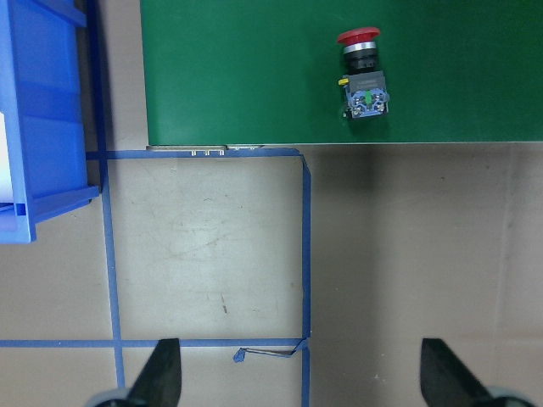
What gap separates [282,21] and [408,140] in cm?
16.7

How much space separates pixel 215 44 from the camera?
379 millimetres

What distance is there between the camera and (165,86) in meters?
0.386

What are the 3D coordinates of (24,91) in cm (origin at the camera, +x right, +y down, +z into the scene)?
(-21.9, -10.0, 34.5)

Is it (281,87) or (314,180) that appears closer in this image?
(281,87)

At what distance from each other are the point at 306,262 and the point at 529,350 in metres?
0.309

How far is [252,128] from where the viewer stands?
39.0cm

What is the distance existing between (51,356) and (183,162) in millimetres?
309

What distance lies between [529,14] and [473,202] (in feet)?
0.666

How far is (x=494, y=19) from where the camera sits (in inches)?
14.72

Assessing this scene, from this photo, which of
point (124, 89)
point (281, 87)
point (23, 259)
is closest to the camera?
point (281, 87)

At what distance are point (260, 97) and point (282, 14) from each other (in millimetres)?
79

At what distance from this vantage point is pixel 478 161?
0.462 metres

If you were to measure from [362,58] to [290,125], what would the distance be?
9.0 centimetres

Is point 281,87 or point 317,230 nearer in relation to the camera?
point 281,87

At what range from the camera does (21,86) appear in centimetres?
34.0

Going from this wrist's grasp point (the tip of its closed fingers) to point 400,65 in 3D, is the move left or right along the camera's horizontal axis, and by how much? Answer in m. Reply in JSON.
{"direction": "right", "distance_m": 0.111}

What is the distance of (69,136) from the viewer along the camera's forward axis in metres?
0.423

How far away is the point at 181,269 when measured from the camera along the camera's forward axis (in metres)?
0.486

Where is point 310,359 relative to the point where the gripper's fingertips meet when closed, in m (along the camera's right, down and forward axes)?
(0.034, 0.141, 0.344)

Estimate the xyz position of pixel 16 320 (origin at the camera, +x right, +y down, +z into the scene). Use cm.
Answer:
(-32.7, 14.8, 49.9)

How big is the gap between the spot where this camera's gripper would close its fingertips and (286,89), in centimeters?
28.2

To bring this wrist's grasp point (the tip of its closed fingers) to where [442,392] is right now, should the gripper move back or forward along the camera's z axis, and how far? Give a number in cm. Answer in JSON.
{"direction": "back", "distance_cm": 3.3}

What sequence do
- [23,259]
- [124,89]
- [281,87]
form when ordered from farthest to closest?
[23,259] > [124,89] > [281,87]

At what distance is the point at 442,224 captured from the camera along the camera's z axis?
0.474m

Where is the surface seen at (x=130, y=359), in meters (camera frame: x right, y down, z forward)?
(-0.185, 0.200, 0.507)
